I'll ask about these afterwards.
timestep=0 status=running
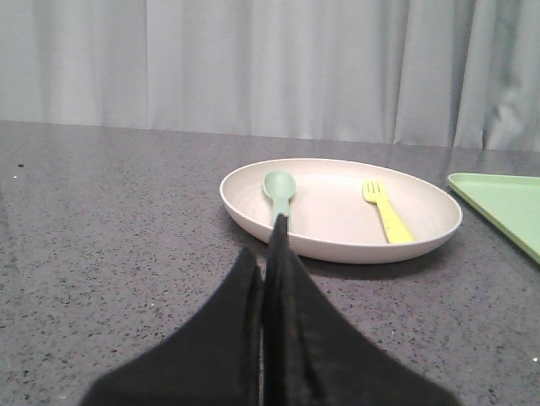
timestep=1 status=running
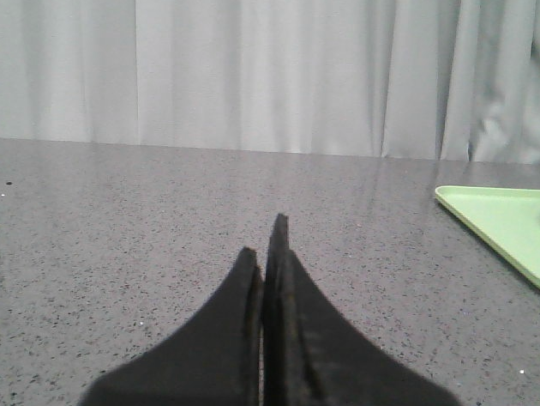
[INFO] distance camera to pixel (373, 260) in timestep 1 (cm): 38
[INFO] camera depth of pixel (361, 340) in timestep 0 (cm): 8
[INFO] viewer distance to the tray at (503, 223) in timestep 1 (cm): 48
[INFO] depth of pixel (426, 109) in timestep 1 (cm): 75
